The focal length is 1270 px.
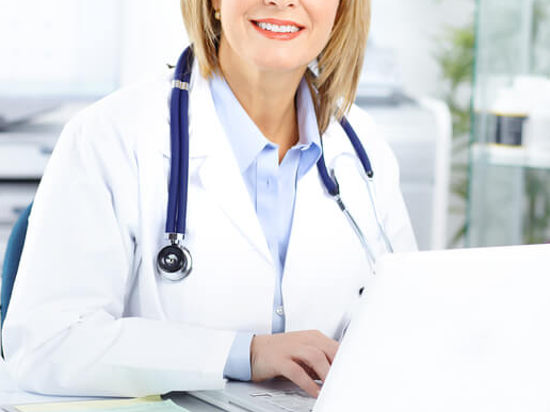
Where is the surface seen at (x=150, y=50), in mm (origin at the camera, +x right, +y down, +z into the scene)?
(-382, -479, 3901)

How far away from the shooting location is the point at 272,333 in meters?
1.81

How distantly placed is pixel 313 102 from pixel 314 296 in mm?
340

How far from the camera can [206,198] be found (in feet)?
5.82

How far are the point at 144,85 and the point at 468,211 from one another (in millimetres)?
1637

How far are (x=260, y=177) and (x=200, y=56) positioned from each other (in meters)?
0.20

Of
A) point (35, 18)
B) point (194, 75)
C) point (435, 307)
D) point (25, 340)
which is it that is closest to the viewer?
point (435, 307)

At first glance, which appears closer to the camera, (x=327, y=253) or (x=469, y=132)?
(x=327, y=253)

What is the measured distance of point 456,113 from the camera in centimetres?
396

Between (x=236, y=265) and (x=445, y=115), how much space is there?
184 cm

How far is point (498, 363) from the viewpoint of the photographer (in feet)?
4.78

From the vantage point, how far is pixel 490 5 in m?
3.20

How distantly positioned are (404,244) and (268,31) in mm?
427

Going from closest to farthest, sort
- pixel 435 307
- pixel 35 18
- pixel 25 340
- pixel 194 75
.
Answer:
pixel 435 307
pixel 25 340
pixel 194 75
pixel 35 18

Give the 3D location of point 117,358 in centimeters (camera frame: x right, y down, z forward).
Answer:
(-19, 18, 155)

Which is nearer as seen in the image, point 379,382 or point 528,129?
point 379,382

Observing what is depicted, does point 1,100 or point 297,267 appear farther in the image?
point 1,100

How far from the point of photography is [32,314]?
161 centimetres

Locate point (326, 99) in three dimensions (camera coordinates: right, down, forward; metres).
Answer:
(0.08, -0.17, 2.02)

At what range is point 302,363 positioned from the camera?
5.34 ft

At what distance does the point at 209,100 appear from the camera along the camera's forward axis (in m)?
1.86

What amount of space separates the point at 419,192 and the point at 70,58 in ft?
3.76

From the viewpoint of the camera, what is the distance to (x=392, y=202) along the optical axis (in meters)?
2.04
